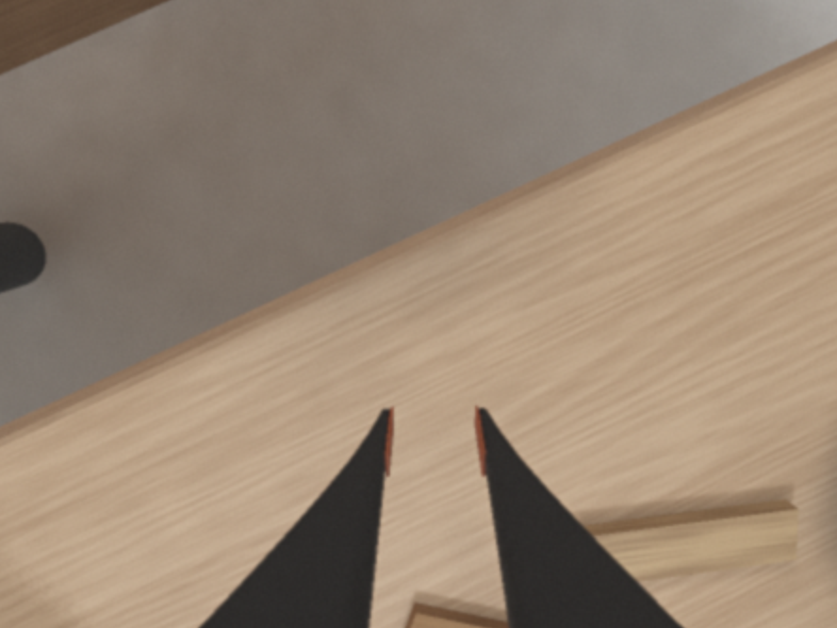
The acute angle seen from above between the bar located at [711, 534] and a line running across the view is 4°.
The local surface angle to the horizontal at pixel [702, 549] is 0°.
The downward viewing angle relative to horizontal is 76°.
